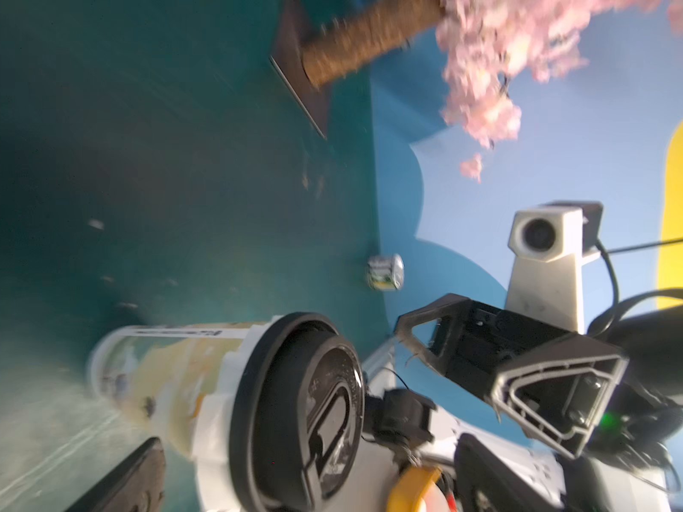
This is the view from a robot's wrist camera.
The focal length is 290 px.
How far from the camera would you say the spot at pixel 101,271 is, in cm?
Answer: About 19.3 centimeters from the camera.
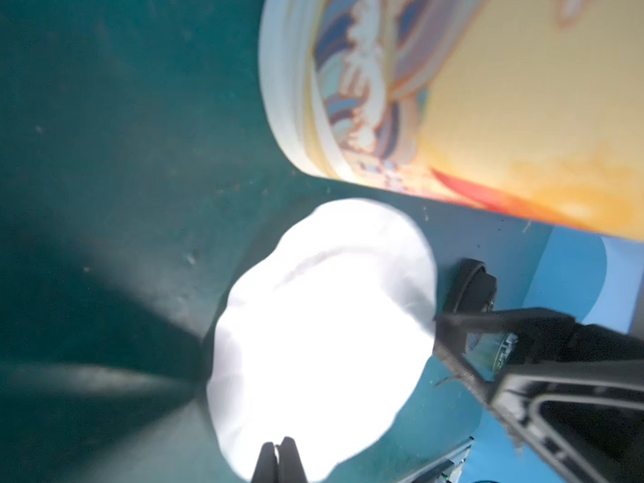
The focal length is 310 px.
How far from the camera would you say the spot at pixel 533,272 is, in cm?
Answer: About 58.1 centimeters from the camera.
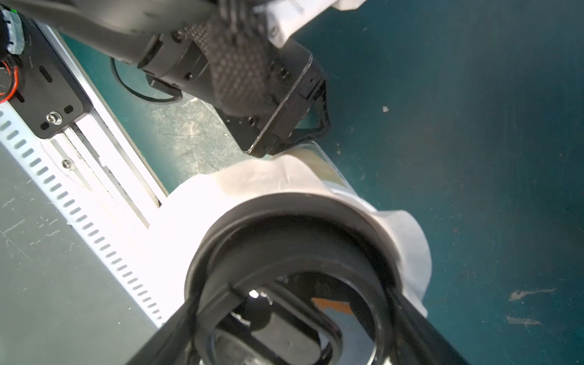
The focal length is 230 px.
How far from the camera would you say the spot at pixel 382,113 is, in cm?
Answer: About 24.4 centimeters from the camera.
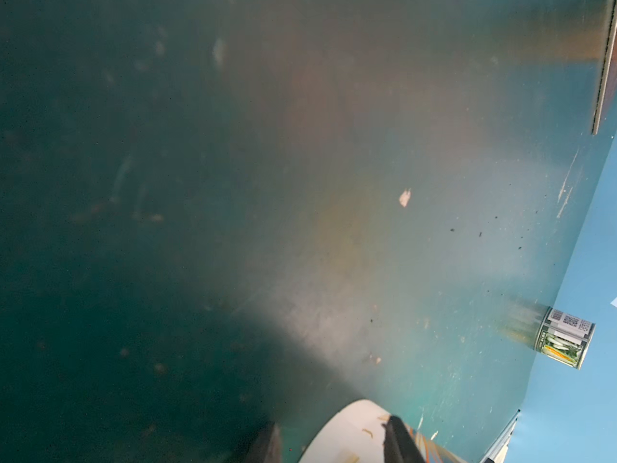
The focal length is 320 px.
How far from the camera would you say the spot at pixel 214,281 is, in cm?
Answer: About 6.7 centimeters from the camera.
